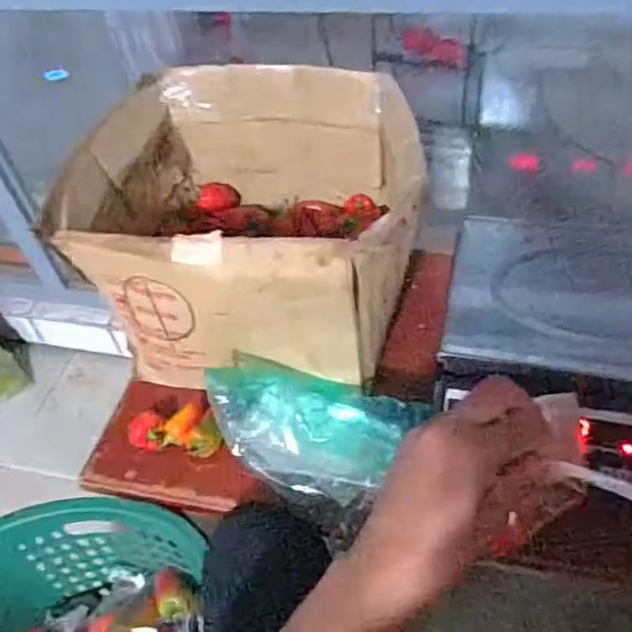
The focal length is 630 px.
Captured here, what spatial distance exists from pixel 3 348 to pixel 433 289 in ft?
3.219

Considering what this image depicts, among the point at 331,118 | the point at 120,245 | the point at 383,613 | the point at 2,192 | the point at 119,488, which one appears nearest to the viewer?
the point at 383,613

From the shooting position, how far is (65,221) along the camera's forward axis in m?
0.679

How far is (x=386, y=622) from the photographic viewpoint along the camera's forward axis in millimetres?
322

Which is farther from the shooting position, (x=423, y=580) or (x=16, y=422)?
(x=16, y=422)

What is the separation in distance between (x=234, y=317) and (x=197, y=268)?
0.070 metres

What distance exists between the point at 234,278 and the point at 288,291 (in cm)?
5.4

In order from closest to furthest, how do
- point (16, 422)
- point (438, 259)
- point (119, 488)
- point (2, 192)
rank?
point (119, 488) → point (438, 259) → point (2, 192) → point (16, 422)

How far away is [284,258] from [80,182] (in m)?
0.284

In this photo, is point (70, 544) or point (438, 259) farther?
point (438, 259)

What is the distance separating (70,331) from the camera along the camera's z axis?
1458mm

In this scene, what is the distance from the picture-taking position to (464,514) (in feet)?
1.064

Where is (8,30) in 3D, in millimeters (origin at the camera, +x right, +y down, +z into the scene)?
(-520, -483, 1061)

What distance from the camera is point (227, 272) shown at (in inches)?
24.30

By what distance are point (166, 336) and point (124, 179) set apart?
22.8 cm

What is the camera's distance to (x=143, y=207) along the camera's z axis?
0.860 meters

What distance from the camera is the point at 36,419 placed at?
1285 mm

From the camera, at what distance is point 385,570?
0.325m

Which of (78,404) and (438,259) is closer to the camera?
(438,259)

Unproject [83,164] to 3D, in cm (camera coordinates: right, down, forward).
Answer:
(-26.6, -17.4, 71.9)

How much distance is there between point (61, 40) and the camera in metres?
1.157

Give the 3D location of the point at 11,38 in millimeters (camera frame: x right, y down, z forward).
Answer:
(-518, -473, 1070)

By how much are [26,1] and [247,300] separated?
0.786 metres
